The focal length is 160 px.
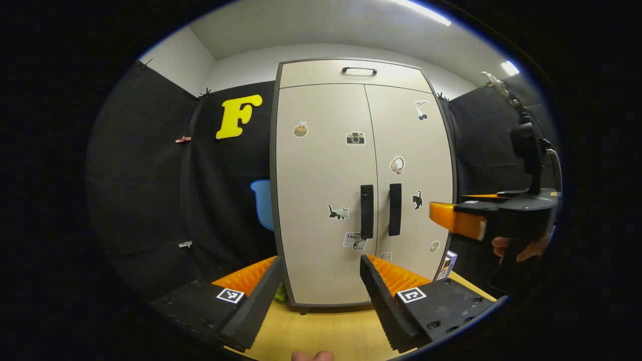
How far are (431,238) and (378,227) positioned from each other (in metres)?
0.19

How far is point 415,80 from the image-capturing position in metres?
0.37

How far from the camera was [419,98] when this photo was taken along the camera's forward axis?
1.216 ft

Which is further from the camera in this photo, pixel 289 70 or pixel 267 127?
pixel 267 127

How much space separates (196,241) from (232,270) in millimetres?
313

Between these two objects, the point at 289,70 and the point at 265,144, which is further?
the point at 265,144

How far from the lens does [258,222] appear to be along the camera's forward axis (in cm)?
79.2

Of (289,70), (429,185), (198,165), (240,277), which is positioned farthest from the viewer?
(198,165)

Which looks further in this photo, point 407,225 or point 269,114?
point 269,114

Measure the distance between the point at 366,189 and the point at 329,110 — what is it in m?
0.25

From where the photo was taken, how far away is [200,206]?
0.76 meters

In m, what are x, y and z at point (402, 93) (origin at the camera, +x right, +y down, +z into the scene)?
(0.256, -0.315, 0.376)

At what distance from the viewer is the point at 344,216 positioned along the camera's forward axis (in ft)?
1.28

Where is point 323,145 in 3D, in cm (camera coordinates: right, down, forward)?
(0.9, -10.6, 39.2)

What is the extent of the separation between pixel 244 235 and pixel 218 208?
224 millimetres

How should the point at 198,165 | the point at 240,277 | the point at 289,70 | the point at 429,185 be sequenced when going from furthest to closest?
the point at 198,165, the point at 289,70, the point at 429,185, the point at 240,277

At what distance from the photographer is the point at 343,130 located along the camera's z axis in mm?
389

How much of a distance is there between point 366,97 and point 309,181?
31.8cm

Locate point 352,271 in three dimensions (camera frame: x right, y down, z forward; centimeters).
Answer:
(9.5, 28.9, 39.4)

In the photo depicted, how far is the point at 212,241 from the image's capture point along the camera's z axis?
2.508 ft

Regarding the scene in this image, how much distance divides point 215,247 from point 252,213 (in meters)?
0.39

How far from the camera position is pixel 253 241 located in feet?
2.60

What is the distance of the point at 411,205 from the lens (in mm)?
374
